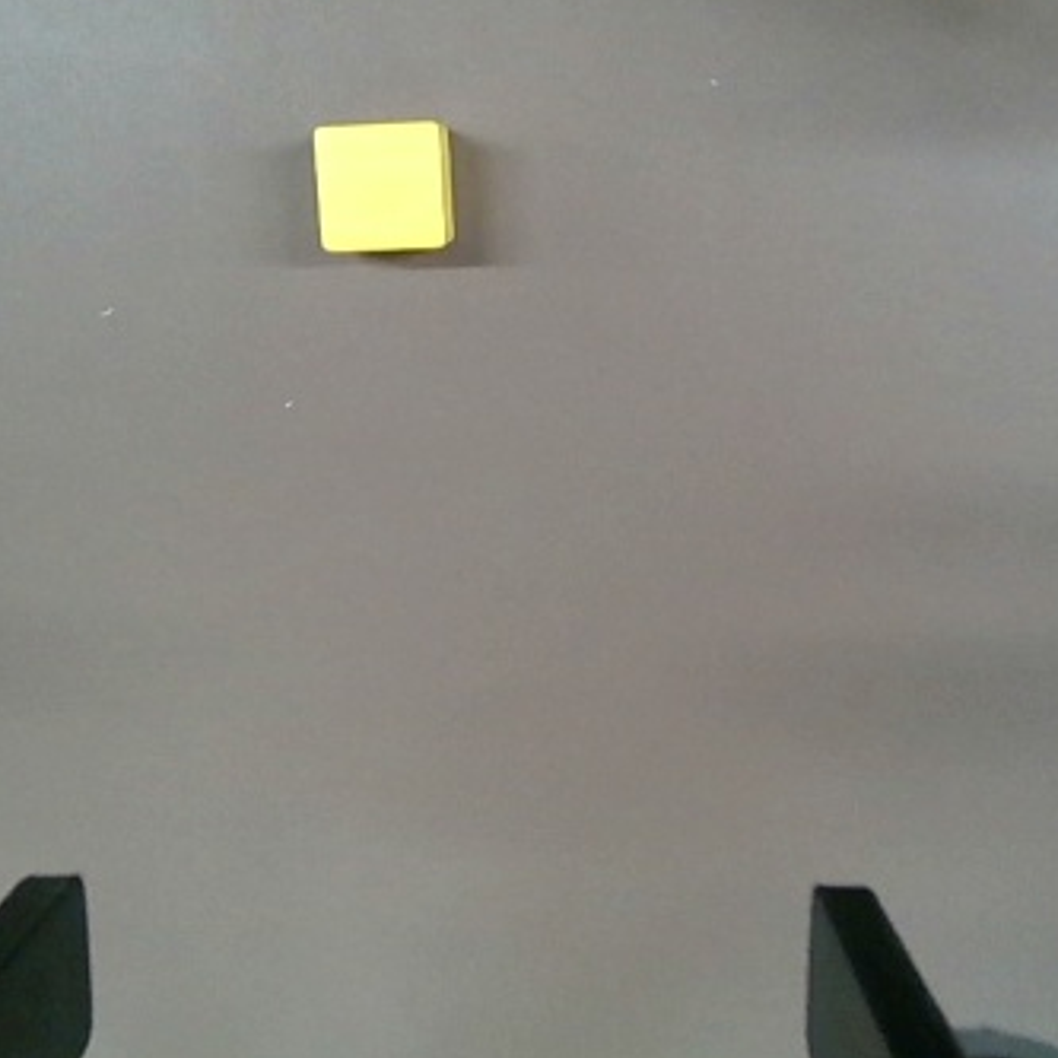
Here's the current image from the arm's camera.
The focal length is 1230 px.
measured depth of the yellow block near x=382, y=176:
48.7 cm
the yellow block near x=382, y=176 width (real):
5.2 cm
